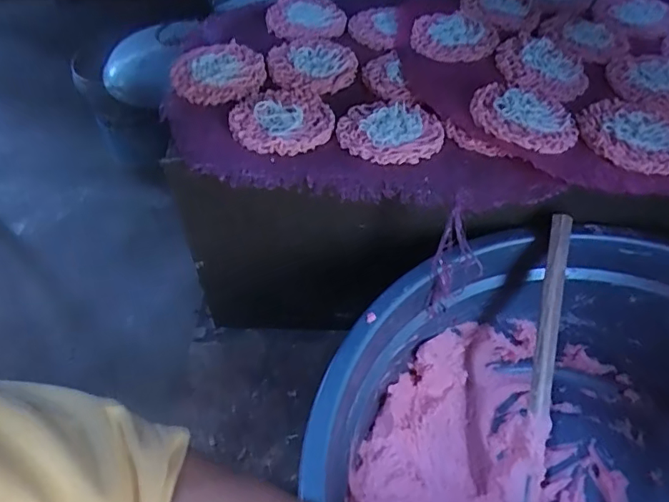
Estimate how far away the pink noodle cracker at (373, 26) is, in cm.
50.7
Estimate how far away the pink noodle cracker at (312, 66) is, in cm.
46.6
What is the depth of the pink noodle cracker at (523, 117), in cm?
40.1
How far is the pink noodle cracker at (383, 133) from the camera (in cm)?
40.1
